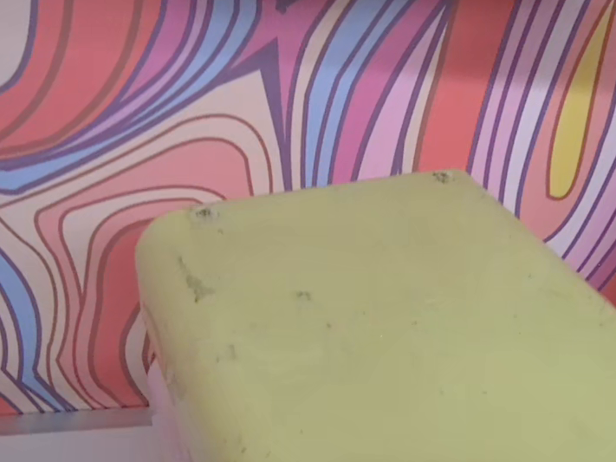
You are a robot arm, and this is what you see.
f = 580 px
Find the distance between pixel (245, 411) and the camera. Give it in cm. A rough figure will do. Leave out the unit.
19
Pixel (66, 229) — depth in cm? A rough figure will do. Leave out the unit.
41
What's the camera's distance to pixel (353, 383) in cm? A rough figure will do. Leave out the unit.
20
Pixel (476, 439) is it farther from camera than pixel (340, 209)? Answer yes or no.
no
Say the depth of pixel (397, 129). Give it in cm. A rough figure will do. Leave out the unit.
41
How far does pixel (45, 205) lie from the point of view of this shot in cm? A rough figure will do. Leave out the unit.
40
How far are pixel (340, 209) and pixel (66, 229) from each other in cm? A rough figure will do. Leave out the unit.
22
